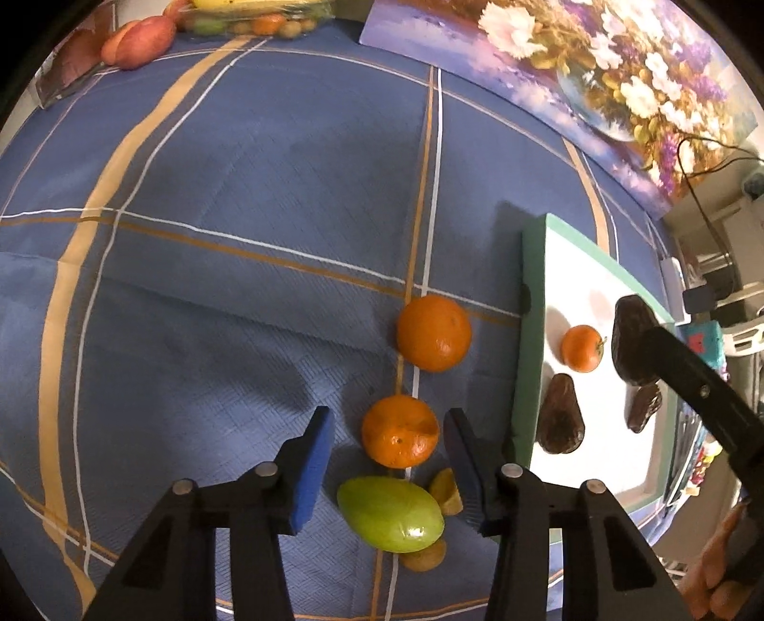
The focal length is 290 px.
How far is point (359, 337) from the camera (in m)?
0.15
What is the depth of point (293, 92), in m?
0.16
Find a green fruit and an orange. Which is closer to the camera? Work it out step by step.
Green fruit: pixel (394, 514), depth: about 10.8 cm
Orange: pixel (433, 326), depth: about 13.1 cm
Comparison: 10.8 < 13.1
Closer: green fruit
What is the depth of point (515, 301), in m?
0.18
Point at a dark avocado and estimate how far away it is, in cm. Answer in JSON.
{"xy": [561, 428], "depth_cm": 14.7}
